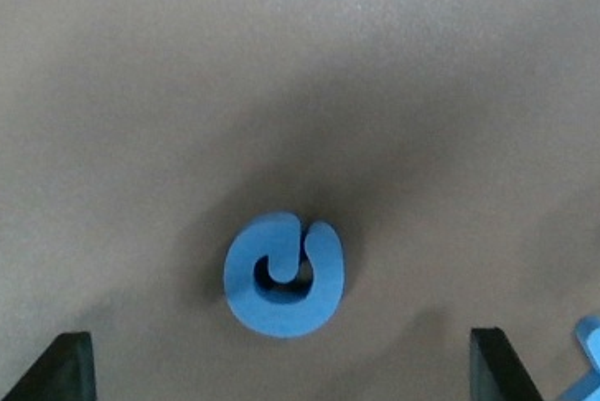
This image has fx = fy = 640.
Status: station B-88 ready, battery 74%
Question: Check whether the round blue letter at <284, 274> sits less than 4 centimeters away from the jaw tips. Format: JSON
Answer: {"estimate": true}

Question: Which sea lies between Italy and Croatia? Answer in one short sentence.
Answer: The Adriatic Sea lies between Italy and Croatia.

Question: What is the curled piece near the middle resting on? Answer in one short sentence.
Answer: The curled piece is resting on a plain grey surface.

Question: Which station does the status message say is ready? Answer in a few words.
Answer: Station B-88

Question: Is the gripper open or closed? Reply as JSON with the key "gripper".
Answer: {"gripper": "open"}

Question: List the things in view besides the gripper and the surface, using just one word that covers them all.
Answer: Shapes

